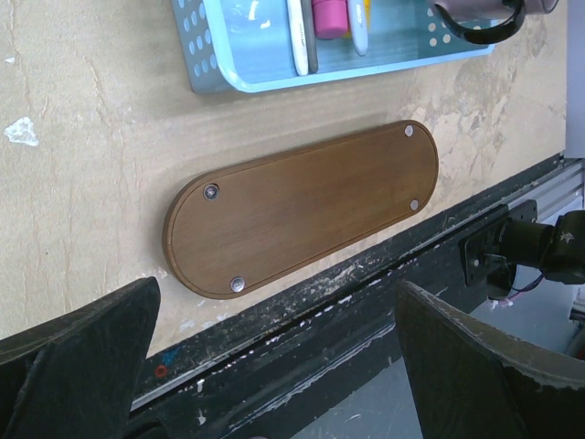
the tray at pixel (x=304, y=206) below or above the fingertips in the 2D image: above
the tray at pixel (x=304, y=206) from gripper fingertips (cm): 19.7
